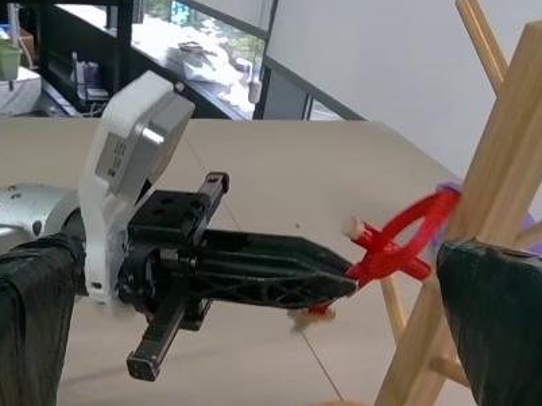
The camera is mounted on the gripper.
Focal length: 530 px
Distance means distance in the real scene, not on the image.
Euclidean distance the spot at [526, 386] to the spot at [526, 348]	6 mm
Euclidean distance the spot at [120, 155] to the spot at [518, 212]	167 mm
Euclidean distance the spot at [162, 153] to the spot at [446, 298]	148 mm
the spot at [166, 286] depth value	250 mm
